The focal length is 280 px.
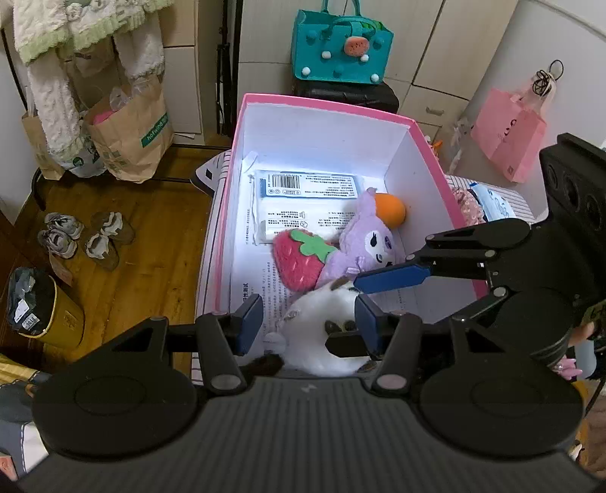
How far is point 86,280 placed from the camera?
84.2 centimetres

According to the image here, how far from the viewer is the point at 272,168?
0.357 metres

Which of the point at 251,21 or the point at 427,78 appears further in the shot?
the point at 427,78

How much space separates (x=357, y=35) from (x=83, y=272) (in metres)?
1.270

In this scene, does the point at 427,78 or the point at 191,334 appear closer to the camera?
the point at 191,334

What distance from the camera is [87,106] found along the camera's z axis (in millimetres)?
844

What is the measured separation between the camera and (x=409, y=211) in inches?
12.71

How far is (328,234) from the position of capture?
305mm

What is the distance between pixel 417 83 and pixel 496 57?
1.398ft

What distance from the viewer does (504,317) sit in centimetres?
10.9

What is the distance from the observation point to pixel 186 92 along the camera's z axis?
40.31 inches

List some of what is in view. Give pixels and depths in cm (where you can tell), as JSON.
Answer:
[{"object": "red strawberry plush", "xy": [295, 262], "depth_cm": 26.2}, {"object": "teal felt bag", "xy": [341, 49], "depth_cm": 71.0}, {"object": "open pink box", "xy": [227, 212]}, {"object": "wooden floor", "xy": [152, 247], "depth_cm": 98.2}, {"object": "purple plush doll", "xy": [364, 235], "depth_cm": 27.0}, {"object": "printed sheet", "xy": [258, 288]}]

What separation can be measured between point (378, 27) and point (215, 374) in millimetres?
1001

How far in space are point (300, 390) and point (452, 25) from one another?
122.7 cm

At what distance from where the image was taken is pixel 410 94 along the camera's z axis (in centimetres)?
105.1

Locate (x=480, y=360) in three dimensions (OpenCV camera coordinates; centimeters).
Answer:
(4.8, 3.4, 6.2)

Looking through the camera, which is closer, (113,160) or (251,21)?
(251,21)

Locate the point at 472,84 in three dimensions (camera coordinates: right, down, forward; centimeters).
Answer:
(75.0, -67.7, 98.7)
